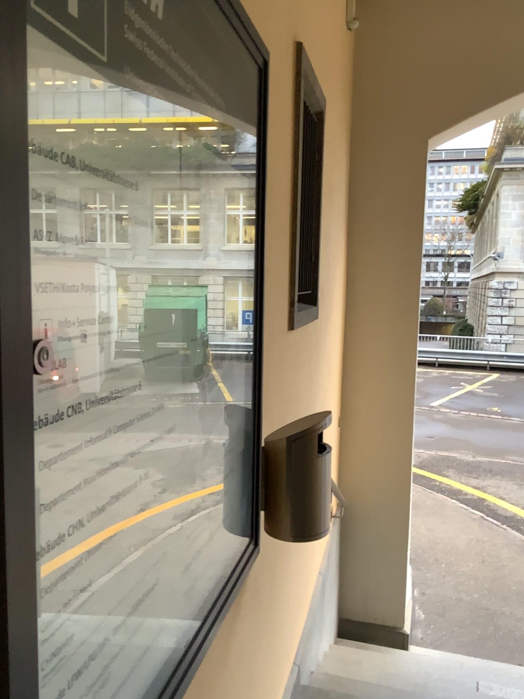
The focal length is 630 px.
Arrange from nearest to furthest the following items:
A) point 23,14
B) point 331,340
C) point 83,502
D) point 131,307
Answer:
point 23,14 → point 83,502 → point 131,307 → point 331,340

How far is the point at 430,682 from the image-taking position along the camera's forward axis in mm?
2844

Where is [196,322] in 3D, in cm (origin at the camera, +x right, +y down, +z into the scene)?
(-11, -4, 106)

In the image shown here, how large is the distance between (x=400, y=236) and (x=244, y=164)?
9.30ft

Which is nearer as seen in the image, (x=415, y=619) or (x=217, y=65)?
(x=217, y=65)

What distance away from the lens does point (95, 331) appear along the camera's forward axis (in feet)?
2.32

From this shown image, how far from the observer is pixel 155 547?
2.98 ft

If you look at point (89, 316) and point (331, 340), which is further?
point (331, 340)

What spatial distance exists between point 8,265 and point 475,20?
3948 mm

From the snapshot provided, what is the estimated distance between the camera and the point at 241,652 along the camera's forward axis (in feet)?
5.29

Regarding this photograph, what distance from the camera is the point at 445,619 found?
466cm

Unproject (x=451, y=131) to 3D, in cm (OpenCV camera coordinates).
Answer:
(115, -132, 381)

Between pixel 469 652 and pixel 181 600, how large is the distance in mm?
3894

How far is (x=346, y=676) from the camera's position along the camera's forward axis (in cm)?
275

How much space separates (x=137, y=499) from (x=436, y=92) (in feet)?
11.9

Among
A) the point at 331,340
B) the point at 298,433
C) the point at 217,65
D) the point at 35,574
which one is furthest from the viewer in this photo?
the point at 331,340

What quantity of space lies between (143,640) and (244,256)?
75 centimetres

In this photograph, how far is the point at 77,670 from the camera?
2.29ft

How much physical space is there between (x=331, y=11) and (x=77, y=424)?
8.71ft

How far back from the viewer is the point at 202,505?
1135 mm

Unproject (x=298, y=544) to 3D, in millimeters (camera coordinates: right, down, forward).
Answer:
(137, 725, 2362)

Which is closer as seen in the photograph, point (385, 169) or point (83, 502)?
point (83, 502)

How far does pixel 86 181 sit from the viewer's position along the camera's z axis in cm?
68
